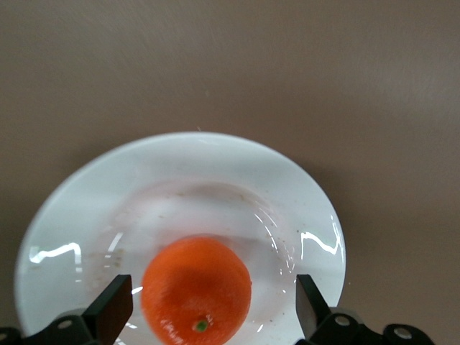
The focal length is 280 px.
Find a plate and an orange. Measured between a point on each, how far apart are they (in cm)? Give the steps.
Plate: at (80, 208), depth ≈ 18.4 cm
Orange: at (196, 289), depth ≈ 16.6 cm
Gap in the image plane ≈ 9.2 cm
Depth gap = 18.4 - 16.6 = 1.8 cm
Total distance = √(gap in the image plane² + depth gap²) = √(9.2² + 1.8²) = 9.4 cm
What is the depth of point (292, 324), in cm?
24.0
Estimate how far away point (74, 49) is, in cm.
17.6
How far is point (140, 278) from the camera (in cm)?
22.1
